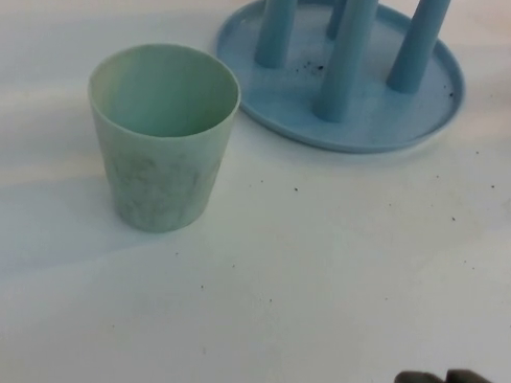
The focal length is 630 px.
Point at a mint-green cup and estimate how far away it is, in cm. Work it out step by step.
Pixel: (164, 100)
Opposite edges: (153, 44), (191, 222)
Span in pixels = √((191 - 153)² + (222 - 44)²) = 182 px
Actual span ≈ 10.5 cm
Depth = focal length · actual span / span in pixels = 630 · 10.5 / 182 = 36.3 cm
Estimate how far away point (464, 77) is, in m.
0.50
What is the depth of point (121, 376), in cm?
32.7
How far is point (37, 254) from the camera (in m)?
0.38
